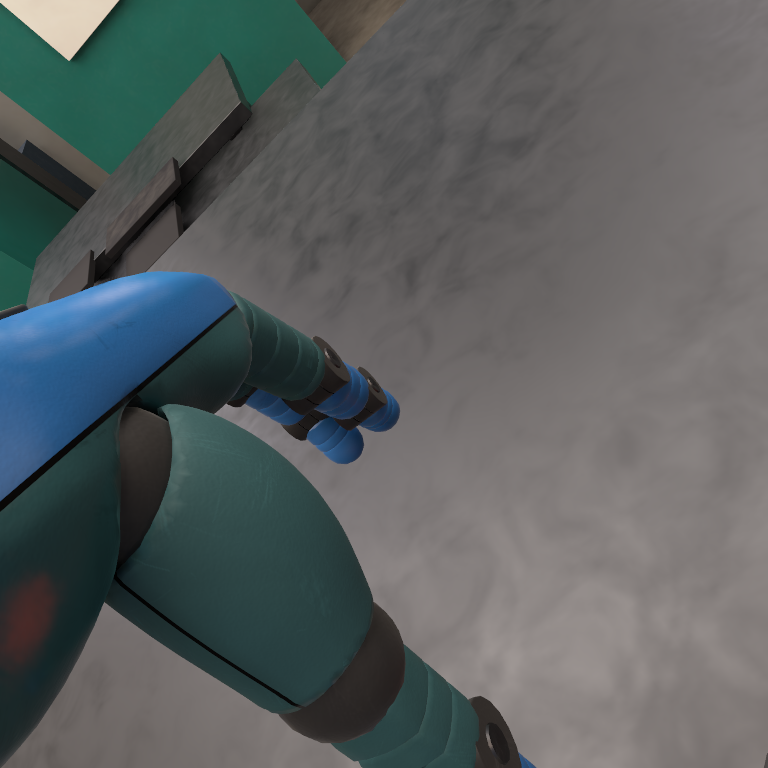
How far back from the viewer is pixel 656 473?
40.4 centimetres

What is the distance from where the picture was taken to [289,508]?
89 millimetres

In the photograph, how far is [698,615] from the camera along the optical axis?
0.352m

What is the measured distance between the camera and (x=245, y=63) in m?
2.951

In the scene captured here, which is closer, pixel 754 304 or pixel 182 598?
pixel 182 598

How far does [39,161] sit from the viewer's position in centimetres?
395.2

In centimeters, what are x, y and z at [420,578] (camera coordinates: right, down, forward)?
(2.7, 14.3, 47.8)

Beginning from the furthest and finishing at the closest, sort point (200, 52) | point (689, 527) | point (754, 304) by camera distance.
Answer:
point (200, 52) > point (754, 304) > point (689, 527)

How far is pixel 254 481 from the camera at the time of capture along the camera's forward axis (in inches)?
3.41

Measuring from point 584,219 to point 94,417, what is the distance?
53.4cm

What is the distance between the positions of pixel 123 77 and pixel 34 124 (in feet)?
5.499

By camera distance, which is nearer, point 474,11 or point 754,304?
point 754,304

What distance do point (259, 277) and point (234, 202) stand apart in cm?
25.5

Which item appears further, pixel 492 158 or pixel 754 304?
pixel 492 158

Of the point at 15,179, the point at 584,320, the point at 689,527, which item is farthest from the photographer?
the point at 15,179

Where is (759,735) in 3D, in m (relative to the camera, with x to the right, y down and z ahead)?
(0.180, 0.168, 0.311)

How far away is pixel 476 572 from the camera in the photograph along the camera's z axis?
45.1 centimetres

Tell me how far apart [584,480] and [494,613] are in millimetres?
106

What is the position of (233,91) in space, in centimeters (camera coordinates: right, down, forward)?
(-46.5, -90.4, 201.1)

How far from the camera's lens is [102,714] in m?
0.637

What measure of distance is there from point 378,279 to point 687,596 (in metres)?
0.444

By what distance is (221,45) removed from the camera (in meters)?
2.879
